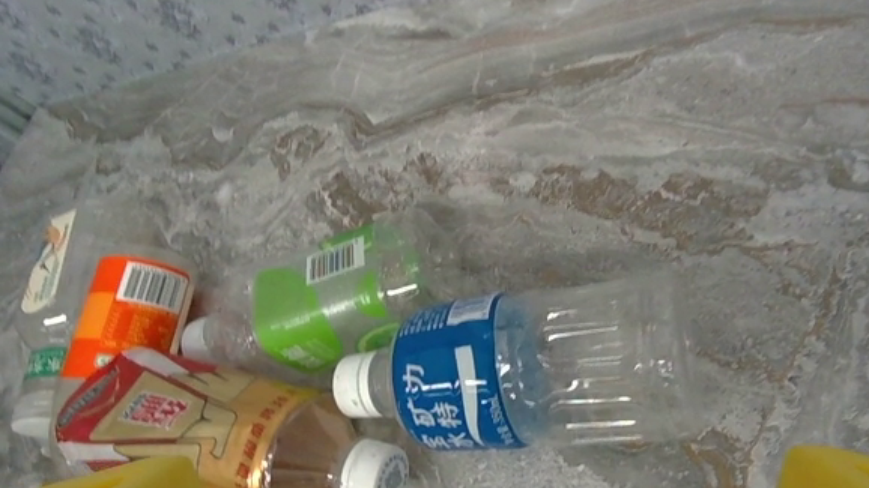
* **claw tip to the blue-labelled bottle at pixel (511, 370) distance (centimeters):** 13.2
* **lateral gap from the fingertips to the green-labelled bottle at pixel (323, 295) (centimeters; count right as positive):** -7.7
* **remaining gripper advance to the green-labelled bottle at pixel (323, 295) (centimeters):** 17.9
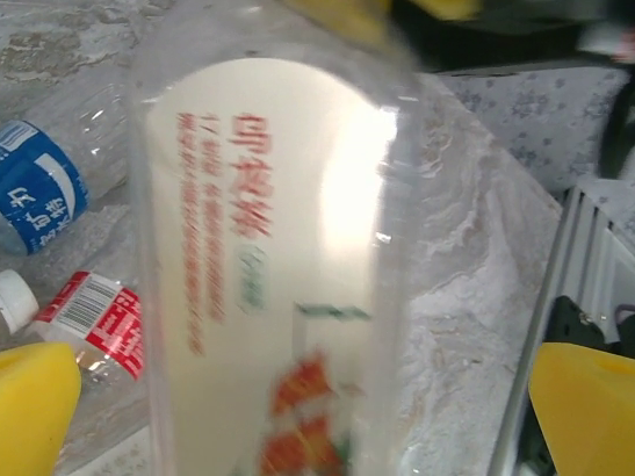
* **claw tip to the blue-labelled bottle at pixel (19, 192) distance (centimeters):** 20.1
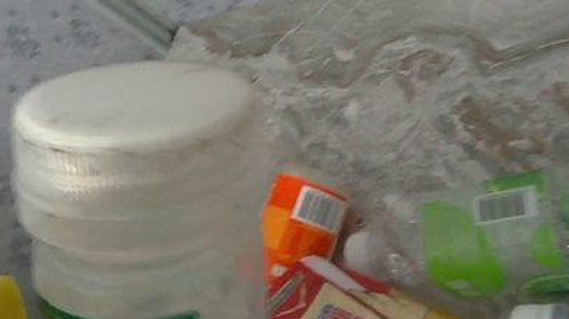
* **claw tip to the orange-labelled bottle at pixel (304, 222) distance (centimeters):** 30.9
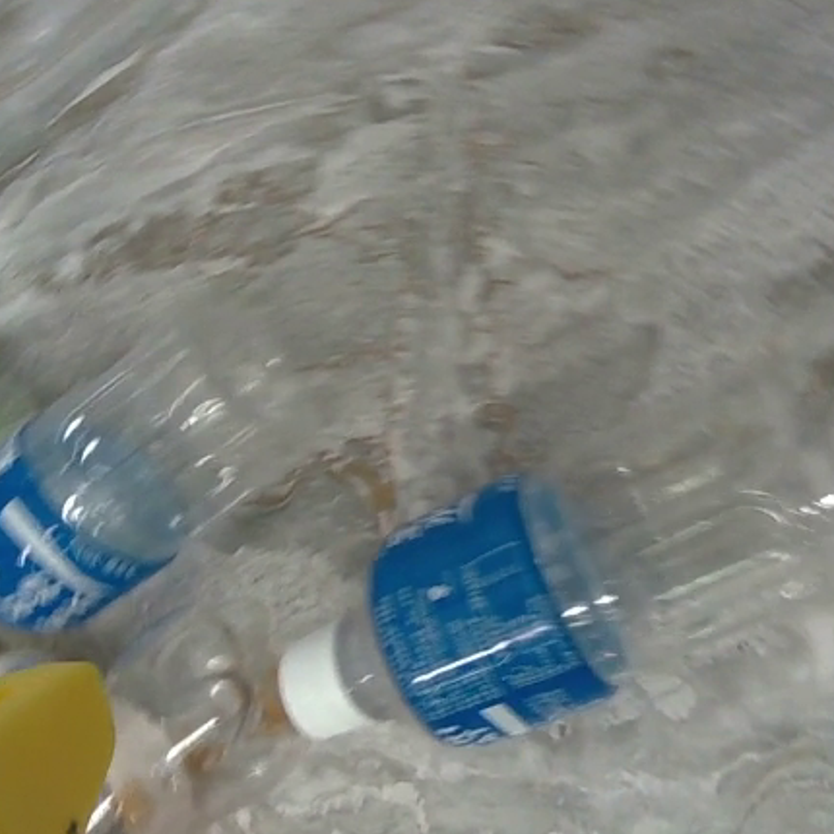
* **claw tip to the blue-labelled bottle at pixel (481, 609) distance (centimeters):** 8.4
